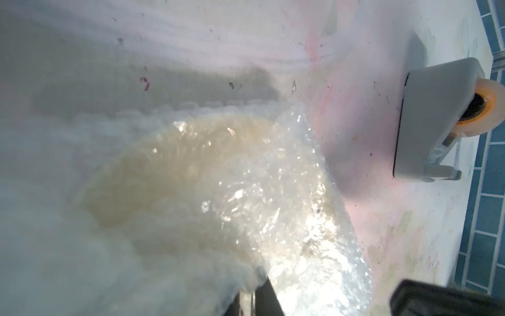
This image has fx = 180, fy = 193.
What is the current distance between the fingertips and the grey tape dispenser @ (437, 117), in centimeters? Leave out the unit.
22.1

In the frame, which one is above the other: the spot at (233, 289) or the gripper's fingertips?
the gripper's fingertips

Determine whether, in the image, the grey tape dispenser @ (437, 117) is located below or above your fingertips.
above

